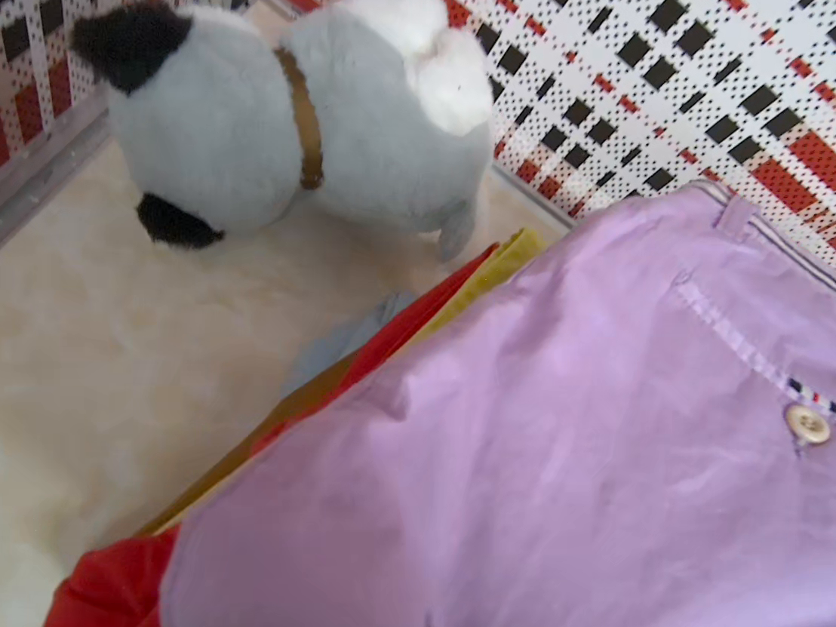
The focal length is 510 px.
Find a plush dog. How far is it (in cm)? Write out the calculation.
Pixel: (345, 117)
Endpoints: (122, 147), (489, 113)
Size in the image = sqrt((489 - 122)^2 + (147 - 113)^2) = 369 px
Actual size: about 22.3 cm
Distance from the camera = focal length * actual size / size in the image = 510 * 22.3 / 369 = 30.8 cm
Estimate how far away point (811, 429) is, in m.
0.193
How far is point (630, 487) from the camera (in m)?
0.155
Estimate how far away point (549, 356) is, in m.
0.162
